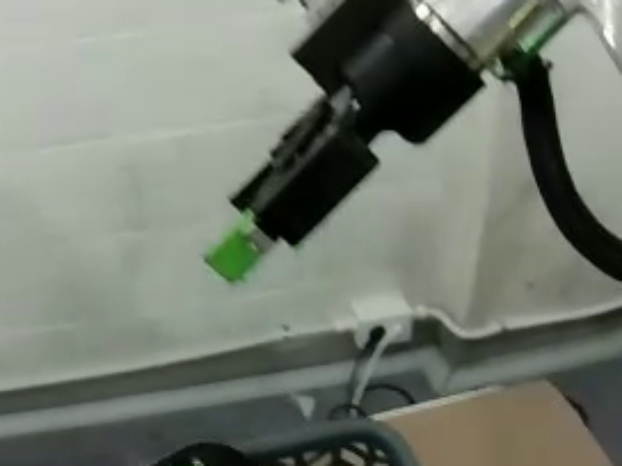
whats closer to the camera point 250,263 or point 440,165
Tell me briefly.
In the depth comparison of point 250,263 and point 440,165, the closer one is point 250,263.
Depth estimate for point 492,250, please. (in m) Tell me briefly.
In camera coordinates, point 492,250 has a depth of 1.71 metres.
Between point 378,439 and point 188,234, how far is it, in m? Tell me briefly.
The 3D distance between point 188,234 and point 378,439 comes to 1.25 metres.
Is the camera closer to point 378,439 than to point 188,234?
yes
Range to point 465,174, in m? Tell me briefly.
Point 465,174 has a depth from the camera of 1.64 metres.
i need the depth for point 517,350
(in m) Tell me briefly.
The camera is separated from point 517,350 by 1.88 metres.
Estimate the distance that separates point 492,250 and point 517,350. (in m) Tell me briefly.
The Euclidean distance from point 492,250 to point 517,350 measures 0.31 metres.
